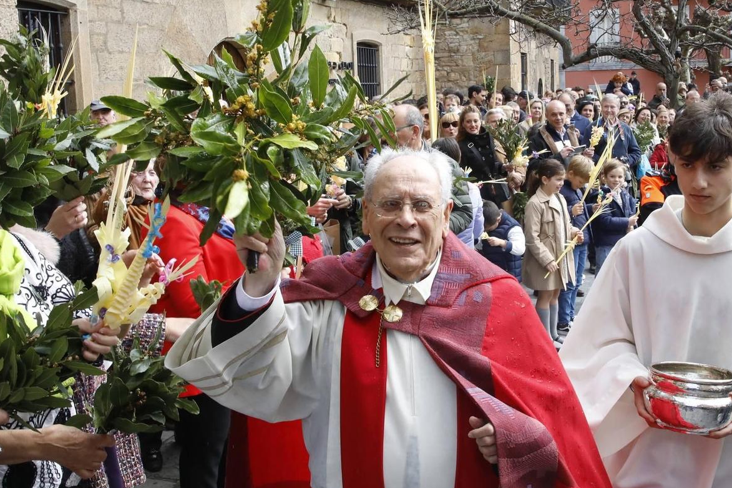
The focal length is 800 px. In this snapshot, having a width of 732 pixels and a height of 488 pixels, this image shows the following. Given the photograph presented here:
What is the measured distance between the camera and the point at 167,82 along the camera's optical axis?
1811 millimetres

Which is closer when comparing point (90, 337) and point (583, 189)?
point (90, 337)

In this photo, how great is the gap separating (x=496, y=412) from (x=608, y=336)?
0.84m

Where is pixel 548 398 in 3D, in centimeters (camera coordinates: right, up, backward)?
(50, -42, -217)

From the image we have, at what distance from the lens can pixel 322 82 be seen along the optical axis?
1837 mm

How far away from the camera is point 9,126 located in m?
2.77

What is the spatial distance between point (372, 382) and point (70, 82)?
8.12 m

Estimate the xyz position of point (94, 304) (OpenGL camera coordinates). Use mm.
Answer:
(-699, -154, -2191)

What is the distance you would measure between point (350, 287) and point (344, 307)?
0.19ft

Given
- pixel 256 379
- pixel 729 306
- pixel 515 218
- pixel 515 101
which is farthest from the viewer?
pixel 515 101

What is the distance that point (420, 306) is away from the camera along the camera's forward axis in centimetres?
215

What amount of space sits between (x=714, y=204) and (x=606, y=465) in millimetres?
930

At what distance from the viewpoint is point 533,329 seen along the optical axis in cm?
223

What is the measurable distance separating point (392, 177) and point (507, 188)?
5.34 metres

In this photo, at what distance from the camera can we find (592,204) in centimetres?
722

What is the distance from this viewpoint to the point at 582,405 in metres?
2.56

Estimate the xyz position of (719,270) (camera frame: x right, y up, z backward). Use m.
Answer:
(1.11, -0.09, -2.44)

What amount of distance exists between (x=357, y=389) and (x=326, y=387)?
135mm

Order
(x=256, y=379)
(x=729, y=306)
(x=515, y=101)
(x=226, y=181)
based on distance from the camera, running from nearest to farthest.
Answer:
1. (x=226, y=181)
2. (x=256, y=379)
3. (x=729, y=306)
4. (x=515, y=101)

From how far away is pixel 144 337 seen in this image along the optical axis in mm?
3189

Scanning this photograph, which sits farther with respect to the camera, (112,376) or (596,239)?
(596,239)

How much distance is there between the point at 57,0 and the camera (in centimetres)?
883

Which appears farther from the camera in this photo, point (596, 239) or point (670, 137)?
point (596, 239)
